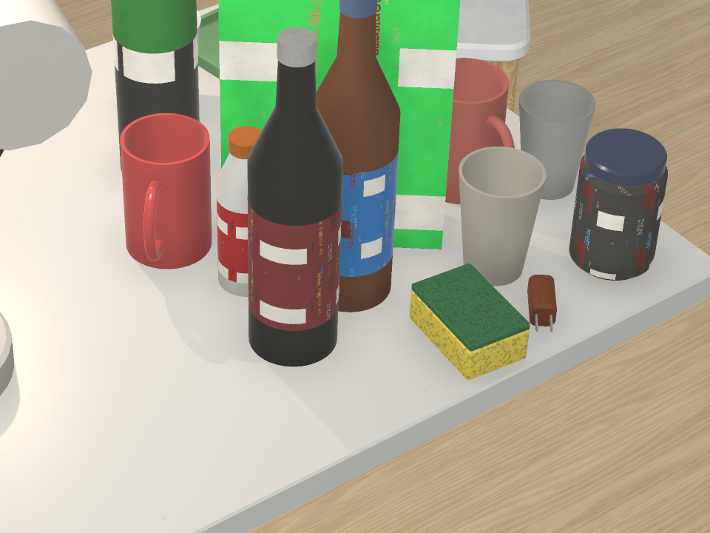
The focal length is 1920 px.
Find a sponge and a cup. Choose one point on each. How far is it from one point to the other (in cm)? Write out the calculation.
Sponge: pixel (469, 321), depth ≈ 160.2 cm
Cup: pixel (501, 216), depth ≈ 164.1 cm
Difference in the image plane ≈ 9.4 cm
Depth difference = 164.1 - 160.2 = 3.9 cm
Straight-line distance = √(difference in the image plane² + depth difference²) = √(9.4² + 3.9²) = 10.2 cm
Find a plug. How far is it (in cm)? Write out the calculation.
Position in the image: (541, 300)
Edge pixels: (540, 275), (544, 326)
Span in pixels = √((544 - 540)² + (326 - 275)²) = 51 px
Real span ≈ 4.7 cm
Depth = focal length × real span / span in pixels = 1920 × 4.7 / 51 = 176.9 cm
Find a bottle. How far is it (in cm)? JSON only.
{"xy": [365, 155], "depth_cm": 156.3}
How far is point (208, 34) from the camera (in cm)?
200.3
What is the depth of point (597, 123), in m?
3.479
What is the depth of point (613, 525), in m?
2.706
